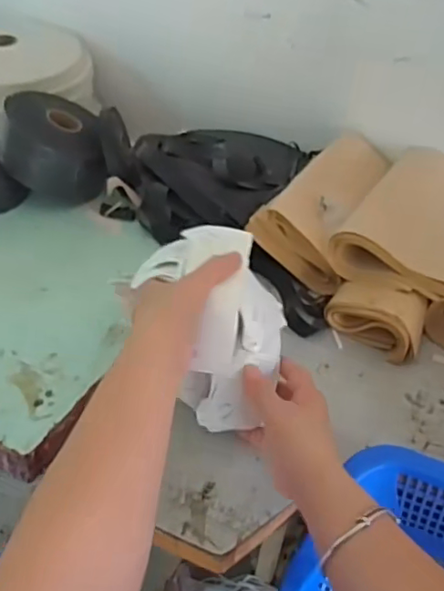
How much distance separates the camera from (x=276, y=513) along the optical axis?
46.5 centimetres

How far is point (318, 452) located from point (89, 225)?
0.46m

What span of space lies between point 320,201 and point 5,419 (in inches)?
16.25

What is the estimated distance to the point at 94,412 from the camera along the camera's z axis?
1.227ft

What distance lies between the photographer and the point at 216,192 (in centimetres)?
72.0

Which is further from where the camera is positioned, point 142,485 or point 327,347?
point 327,347

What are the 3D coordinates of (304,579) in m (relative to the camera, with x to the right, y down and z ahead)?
(0.067, 0.232, 0.436)

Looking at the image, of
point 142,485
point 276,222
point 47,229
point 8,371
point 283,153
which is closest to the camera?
point 142,485

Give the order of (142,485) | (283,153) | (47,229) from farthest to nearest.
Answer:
(283,153)
(47,229)
(142,485)

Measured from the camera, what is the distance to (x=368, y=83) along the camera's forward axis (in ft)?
2.51

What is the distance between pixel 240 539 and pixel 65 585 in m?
0.19

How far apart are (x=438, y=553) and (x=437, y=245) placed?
34.0 centimetres

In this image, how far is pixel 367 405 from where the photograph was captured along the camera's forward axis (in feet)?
1.84

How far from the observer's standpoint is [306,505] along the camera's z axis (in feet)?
1.31

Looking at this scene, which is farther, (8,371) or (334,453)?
(8,371)

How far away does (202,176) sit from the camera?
738 mm

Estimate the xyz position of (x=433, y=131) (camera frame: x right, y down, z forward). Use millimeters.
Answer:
(265, -199, 751)

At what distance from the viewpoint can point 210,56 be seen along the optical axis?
2.851 feet

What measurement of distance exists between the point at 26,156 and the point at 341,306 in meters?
0.42

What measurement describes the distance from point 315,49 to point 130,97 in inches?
12.77

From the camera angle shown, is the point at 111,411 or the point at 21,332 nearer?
the point at 111,411

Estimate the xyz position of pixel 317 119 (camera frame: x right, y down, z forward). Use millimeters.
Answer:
(131, -230, 824)

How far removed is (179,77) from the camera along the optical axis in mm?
915
